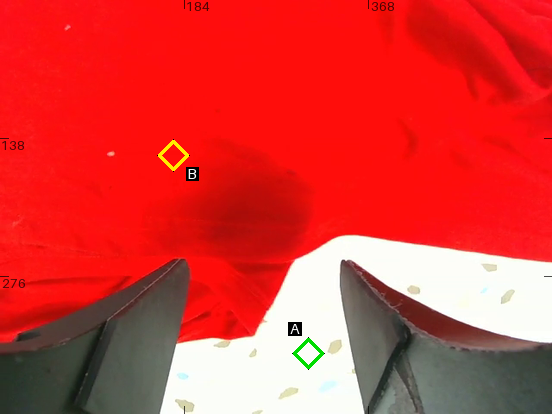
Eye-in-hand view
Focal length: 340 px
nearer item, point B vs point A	Point B
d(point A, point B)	0.179 metres
